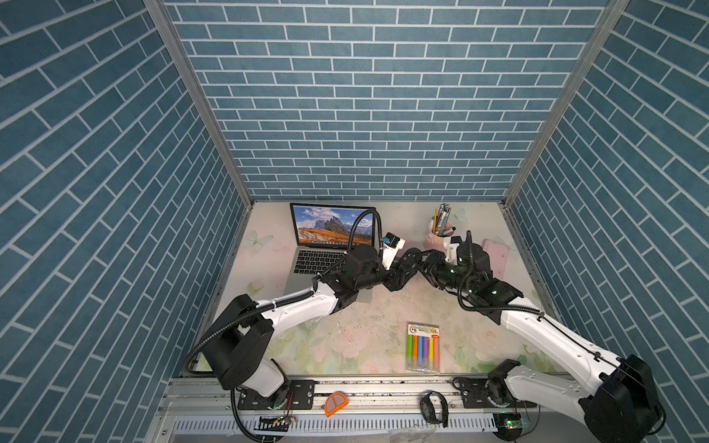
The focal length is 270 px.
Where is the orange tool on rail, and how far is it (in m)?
(337, 401), 0.713 m
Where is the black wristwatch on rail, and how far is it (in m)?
(425, 404), 0.704 m
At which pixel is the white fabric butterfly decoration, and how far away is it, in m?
(252, 235), 1.116 m
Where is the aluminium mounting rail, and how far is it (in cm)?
(385, 404), 74.5 cm
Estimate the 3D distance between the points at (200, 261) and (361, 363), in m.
0.630
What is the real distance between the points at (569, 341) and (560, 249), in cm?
57.6
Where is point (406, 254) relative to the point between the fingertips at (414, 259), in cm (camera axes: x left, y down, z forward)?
2.2, -1.4, 0.3
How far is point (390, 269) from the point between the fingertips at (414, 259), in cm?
11.4
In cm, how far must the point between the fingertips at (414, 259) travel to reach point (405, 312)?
22.5
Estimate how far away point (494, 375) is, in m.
0.694
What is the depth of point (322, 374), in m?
0.795
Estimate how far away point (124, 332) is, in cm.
62.6
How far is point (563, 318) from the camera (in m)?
0.939
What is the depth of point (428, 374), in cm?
79.2
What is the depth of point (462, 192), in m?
1.242
